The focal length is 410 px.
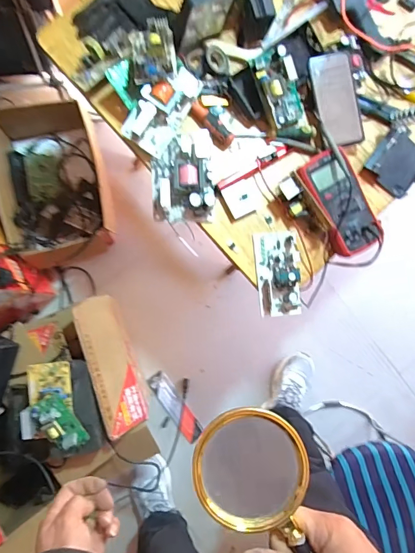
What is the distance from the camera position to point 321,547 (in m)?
0.302

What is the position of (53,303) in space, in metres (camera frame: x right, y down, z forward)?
(-0.463, 0.081, 1.215)

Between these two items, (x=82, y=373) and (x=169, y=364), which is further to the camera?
(x=169, y=364)

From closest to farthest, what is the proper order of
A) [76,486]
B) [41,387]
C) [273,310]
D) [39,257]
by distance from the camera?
[76,486], [273,310], [41,387], [39,257]

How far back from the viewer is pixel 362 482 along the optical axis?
0.932 meters

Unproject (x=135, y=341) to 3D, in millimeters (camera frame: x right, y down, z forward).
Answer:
(-223, 201, 1258)

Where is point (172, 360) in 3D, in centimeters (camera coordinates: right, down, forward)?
(-10.8, 25.8, 124.4)

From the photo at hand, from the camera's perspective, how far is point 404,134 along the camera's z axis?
741 millimetres

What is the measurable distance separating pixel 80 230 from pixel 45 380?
46.2 cm

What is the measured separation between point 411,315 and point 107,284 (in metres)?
0.985

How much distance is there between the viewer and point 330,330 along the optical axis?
4.159 feet

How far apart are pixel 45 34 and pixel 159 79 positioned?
0.242 metres

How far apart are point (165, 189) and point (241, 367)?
2.357 feet

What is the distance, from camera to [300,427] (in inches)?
40.41

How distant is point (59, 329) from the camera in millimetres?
931

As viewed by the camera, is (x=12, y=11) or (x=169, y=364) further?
(x=169, y=364)

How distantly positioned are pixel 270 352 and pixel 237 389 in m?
0.151

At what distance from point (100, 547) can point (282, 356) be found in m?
0.850

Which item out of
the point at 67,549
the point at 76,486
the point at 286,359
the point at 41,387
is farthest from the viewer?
the point at 286,359

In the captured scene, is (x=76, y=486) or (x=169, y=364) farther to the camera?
(x=169, y=364)

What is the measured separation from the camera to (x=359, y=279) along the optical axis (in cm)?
129.9

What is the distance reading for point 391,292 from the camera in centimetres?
132.1

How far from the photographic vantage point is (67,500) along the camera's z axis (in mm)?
471
